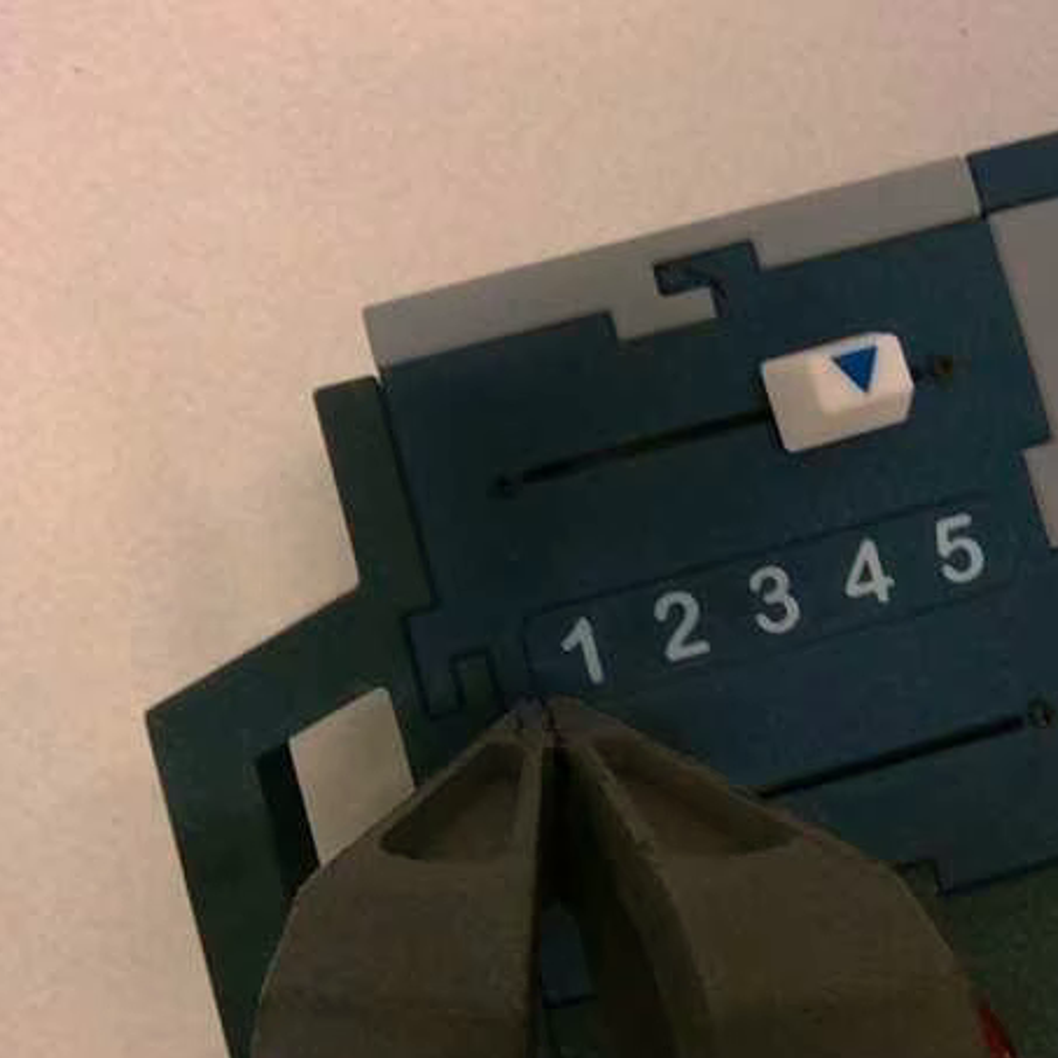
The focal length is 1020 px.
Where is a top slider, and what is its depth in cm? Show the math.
Position in the image: (837, 388)
Opposite edges: (771, 410), (910, 370)
Size in pixels = sqrt((910 - 771)^2 + (410 - 370)^2) = 145 px
Physical size ≈ 1.9 cm
Depth = focal length * physical size / size in pixels = 1020 * 1.9 / 145 = 13.4 cm
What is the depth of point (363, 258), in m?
0.247
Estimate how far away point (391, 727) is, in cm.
23.8
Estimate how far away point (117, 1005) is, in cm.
23.5
